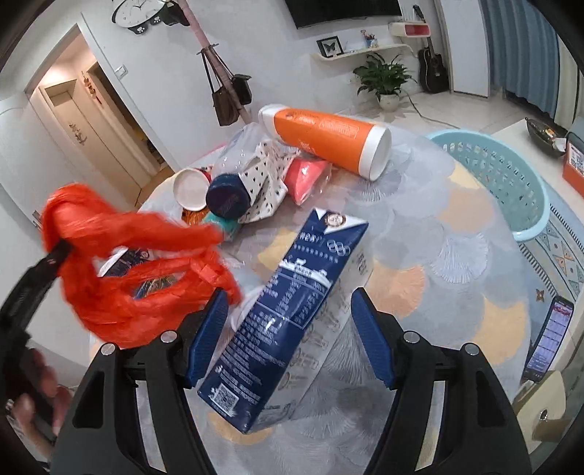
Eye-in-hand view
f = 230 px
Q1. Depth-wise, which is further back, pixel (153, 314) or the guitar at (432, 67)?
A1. the guitar at (432, 67)

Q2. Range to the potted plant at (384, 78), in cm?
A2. 135.1cm

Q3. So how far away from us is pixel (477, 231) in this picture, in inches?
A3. 5.4in

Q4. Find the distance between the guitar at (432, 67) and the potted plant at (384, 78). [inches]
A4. 32.9in

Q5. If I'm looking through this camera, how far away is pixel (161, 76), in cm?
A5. 106.3cm

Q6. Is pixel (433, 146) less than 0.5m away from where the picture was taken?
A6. yes

